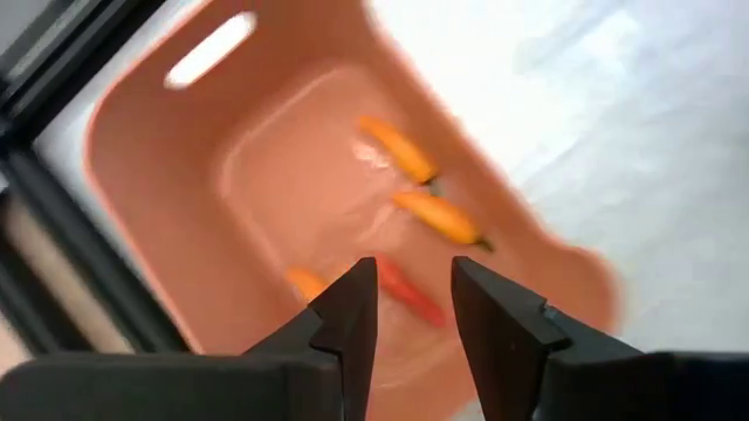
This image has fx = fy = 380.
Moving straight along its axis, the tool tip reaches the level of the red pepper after nine centimetres.
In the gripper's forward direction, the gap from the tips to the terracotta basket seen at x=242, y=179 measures thirteen centimetres.
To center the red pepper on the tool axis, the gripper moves zero centimetres to the left and five centimetres down.
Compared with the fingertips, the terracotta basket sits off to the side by nine centimetres to the left.
